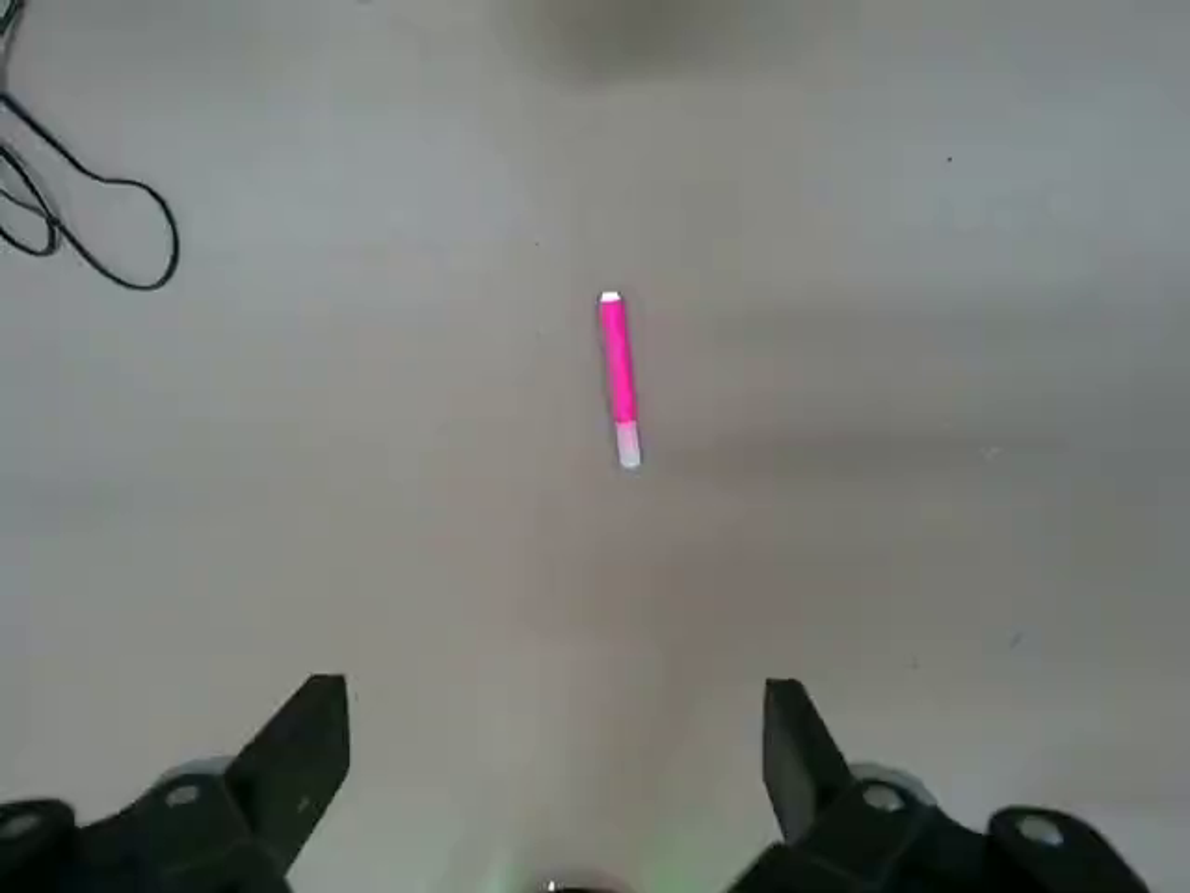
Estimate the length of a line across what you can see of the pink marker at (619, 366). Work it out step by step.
Physical span ~ 13.4 cm
Edges: (611, 292), (630, 467)
Span in the image = sqrt((630 - 611)**2 + (467 - 292)**2) = 176 px
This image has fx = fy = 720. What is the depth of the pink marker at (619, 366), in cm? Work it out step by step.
Distance from the camera = focal length * physical span / span in the image = 720 * 13.4 / 176 = 54.8 cm
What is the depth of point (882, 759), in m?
0.640
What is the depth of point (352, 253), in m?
0.526
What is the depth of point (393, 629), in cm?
60.7
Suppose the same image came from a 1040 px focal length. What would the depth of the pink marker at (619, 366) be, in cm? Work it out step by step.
Distance from the camera = focal length * physical span / span in the image = 1040 * 13.4 / 176 = 79.2 cm
